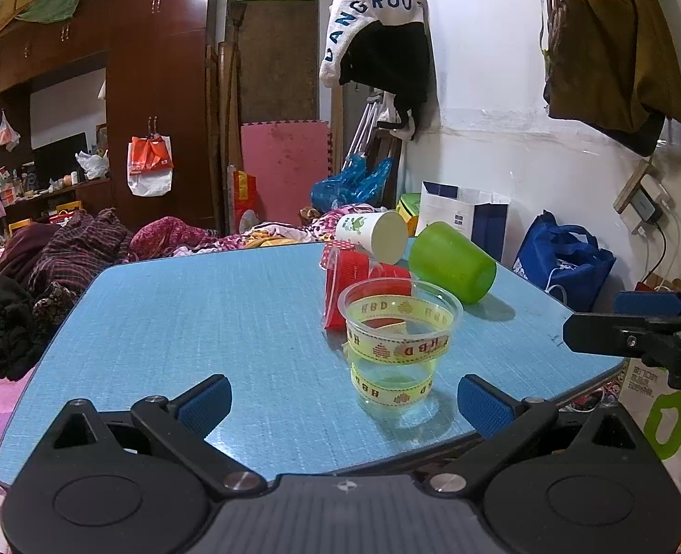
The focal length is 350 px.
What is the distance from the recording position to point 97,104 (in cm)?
217.5

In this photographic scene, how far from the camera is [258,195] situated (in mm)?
2731

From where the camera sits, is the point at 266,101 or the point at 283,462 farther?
the point at 266,101

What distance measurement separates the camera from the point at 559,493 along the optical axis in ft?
0.138

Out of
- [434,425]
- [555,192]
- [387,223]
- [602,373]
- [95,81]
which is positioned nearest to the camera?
[434,425]

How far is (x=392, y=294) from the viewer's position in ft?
0.791

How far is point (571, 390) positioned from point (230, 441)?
26.8 cm

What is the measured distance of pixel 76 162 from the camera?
83.15 inches

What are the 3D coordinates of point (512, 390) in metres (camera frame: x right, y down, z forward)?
(0.137, 0.088, 0.243)

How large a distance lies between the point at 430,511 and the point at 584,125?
3.019ft

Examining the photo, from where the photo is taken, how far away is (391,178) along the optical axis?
1.683 metres

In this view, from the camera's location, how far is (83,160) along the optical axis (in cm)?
203.7

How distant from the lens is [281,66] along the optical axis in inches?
98.68

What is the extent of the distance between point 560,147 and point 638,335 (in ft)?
2.798

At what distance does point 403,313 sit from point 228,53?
2.906 m

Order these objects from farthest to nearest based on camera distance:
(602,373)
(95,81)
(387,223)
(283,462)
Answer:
(95,81) → (387,223) → (602,373) → (283,462)

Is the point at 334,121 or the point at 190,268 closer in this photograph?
the point at 190,268

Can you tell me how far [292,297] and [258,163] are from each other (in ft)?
8.307

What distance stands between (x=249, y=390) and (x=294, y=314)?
0.115 m

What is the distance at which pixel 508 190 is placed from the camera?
0.979m

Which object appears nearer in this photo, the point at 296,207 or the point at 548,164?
the point at 548,164

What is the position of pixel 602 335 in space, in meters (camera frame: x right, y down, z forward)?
(0.116, 0.024, 0.122)

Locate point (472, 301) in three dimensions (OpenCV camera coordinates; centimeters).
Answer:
(14.5, 2.5, 36.5)
